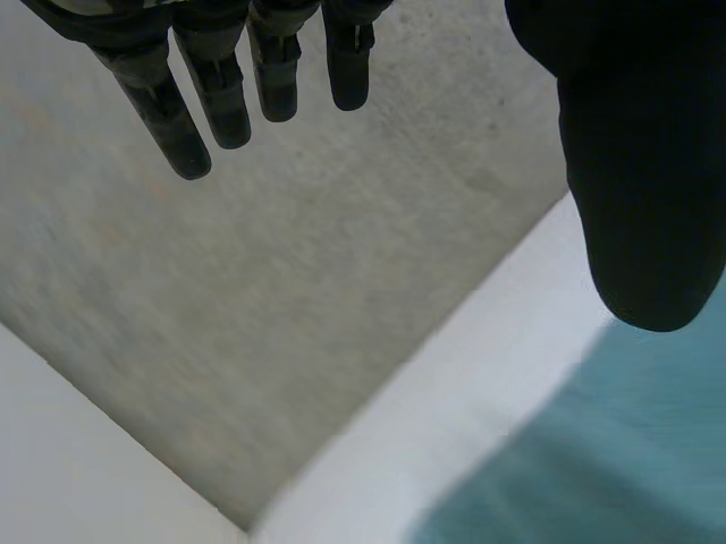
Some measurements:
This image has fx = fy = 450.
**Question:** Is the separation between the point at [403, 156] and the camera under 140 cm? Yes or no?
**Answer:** yes

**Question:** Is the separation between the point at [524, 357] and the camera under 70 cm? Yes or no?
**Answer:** yes

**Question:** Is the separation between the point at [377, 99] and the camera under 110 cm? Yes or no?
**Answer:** yes

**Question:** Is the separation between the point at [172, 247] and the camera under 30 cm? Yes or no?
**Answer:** no

